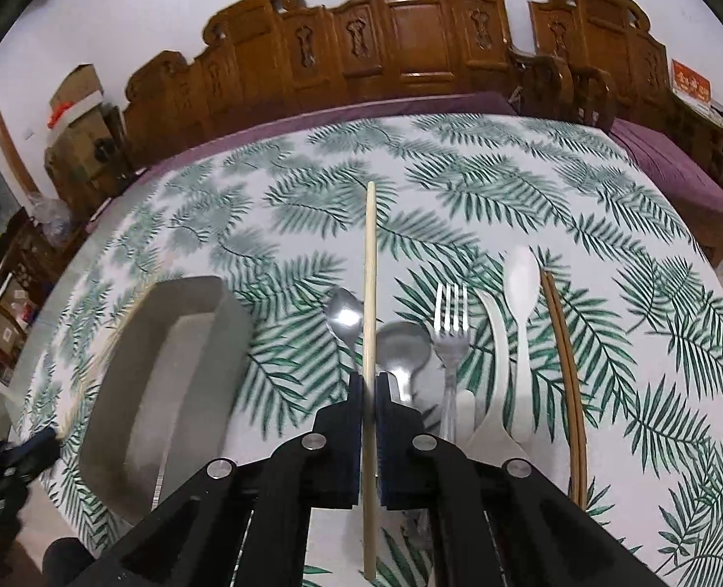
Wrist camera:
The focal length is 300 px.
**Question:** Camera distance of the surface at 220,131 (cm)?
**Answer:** I'd estimate 122.9cm.

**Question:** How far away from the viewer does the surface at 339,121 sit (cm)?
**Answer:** Depth: 92.9cm.

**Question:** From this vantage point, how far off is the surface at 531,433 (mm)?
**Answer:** 157mm, roughly.

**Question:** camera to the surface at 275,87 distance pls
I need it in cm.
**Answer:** 107.0cm from the camera.

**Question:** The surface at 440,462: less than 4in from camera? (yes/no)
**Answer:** Yes

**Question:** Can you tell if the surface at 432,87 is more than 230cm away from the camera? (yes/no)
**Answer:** No

